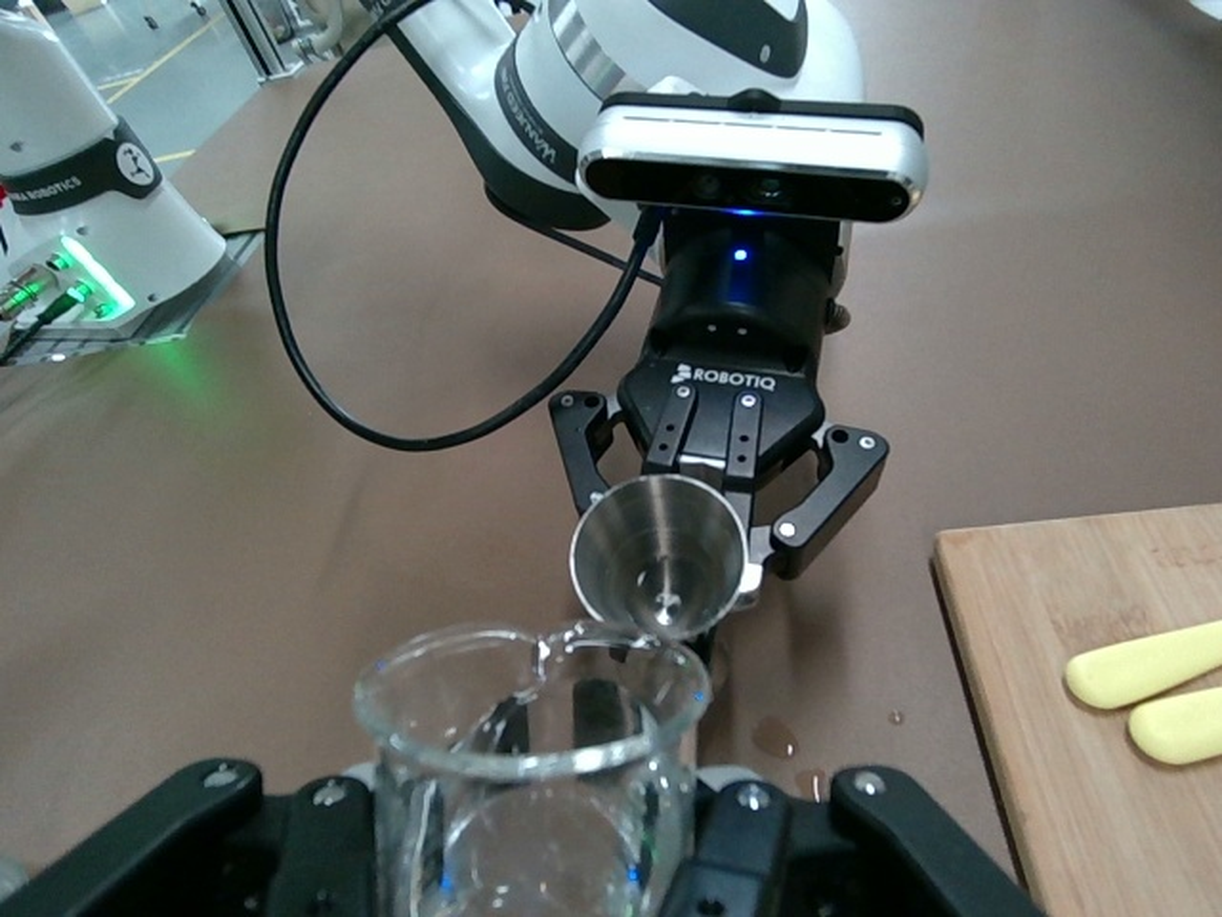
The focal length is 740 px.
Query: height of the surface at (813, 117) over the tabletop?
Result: 22.4 centimetres
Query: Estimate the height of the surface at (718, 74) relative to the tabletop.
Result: 21.9 centimetres
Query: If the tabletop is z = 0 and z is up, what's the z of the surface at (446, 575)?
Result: 0.0 centimetres
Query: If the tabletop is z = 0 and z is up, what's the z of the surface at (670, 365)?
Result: 14.2 centimetres
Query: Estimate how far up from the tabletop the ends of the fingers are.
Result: 16.8 centimetres
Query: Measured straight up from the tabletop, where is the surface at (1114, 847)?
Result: 1.8 centimetres
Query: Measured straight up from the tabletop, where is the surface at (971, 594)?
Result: 1.9 centimetres
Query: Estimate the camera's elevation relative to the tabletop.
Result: 32.2 centimetres
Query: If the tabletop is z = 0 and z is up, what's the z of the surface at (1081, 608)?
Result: 2.0 centimetres
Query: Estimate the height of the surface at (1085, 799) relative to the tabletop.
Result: 1.8 centimetres
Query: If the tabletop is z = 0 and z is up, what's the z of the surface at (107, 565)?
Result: 0.0 centimetres
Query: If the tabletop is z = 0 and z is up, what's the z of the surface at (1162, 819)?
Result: 1.9 centimetres
